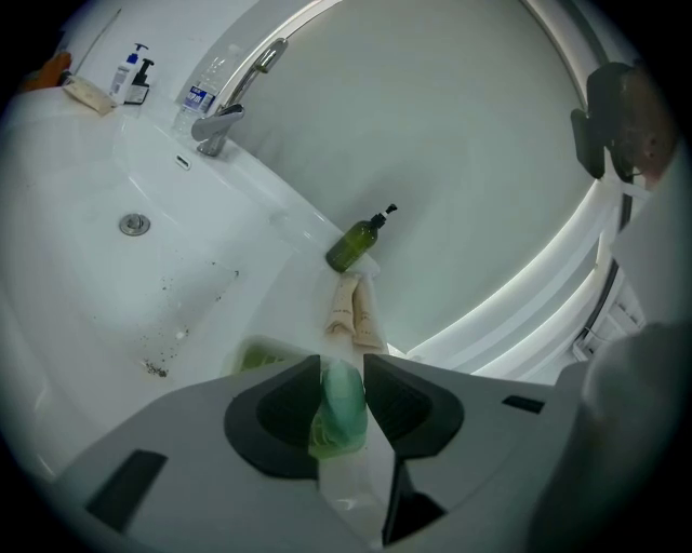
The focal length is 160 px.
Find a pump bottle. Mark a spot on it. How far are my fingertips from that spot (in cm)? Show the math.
Where the fingertips would meet: at (355, 351), depth ≈ 11.0 cm
Pump bottle: at (353, 245), depth ≈ 33.2 cm
Forward = object depth - fingertip depth = 33.2 - 11.0 = 22.2 cm
Right of the fingertips ≈ 1.0 cm
Down from the fingertips ≈ -11.6 cm
Straight-line distance = √(forward² + right² + down²) = √(22.2² + 1.0² + (-11.6)²) = 25.1 cm
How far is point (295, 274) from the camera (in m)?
0.257
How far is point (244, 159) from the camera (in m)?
0.290
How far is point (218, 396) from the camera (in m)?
0.041
